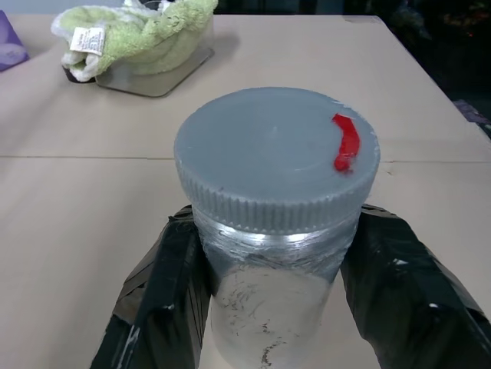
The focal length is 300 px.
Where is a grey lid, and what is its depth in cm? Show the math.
Pixel: (256, 151)
Edge pixels: (176, 161), (378, 161)
Apparent size = 378 − 176 = 202 px
Physical size ≈ 4.0 cm
Depth = focal length × physical size / apparent size = 300 × 4.0 / 202 = 5.9 cm
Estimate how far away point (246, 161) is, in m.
0.060
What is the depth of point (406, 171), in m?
0.247
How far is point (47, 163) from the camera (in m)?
0.263
